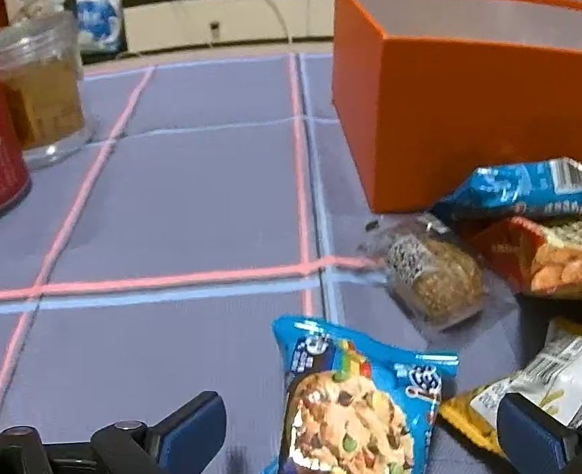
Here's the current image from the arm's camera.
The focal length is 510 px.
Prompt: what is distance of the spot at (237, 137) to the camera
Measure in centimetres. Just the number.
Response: 36.4

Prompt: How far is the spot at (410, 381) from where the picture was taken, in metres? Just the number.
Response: 0.159

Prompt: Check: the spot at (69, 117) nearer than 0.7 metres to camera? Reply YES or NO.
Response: YES

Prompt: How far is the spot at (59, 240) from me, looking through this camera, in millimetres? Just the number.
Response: 283

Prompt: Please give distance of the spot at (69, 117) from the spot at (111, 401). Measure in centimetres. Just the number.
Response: 24.4

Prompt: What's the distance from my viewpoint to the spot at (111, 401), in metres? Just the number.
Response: 0.194

